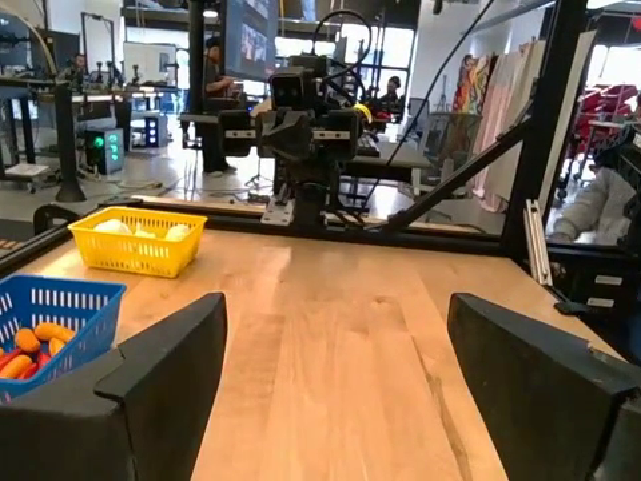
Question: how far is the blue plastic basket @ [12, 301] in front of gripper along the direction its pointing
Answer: 259mm

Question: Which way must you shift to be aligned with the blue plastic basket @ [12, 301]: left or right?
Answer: left

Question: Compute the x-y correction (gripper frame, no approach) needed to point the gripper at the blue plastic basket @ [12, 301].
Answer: left 278mm, down 129mm

